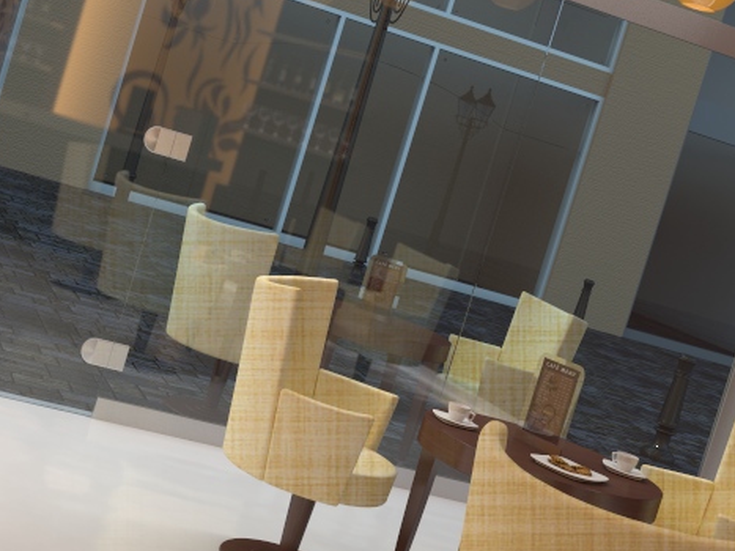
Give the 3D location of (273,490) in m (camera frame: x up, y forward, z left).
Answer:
(-0.93, 6.11, 0.41)

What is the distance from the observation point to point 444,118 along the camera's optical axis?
6.64 meters

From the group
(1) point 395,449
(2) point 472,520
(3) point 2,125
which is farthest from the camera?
(1) point 395,449

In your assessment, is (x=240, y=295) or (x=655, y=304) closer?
(x=240, y=295)

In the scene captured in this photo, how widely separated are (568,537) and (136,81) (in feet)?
12.6

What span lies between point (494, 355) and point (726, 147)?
159 centimetres

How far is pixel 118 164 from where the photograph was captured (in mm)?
6162

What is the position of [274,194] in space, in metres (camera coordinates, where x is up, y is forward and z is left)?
(0.37, 6.43, 0.43)

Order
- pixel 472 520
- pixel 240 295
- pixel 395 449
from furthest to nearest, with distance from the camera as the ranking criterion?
1. pixel 395 449
2. pixel 240 295
3. pixel 472 520

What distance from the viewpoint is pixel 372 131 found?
6531 millimetres

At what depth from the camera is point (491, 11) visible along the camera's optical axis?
6623mm

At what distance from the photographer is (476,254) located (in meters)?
6.83

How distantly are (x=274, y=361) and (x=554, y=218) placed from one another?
2571 mm

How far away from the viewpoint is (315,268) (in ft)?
21.5

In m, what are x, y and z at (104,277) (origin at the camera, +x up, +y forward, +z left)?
(-0.01, 6.24, 1.18)

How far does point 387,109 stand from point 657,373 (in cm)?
201

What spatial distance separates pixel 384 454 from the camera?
270 inches

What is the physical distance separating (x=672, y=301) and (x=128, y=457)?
296cm

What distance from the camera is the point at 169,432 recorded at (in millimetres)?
6465

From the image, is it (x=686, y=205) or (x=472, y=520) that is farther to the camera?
(x=686, y=205)

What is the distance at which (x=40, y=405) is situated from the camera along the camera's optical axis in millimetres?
6247

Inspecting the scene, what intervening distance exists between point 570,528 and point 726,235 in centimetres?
472
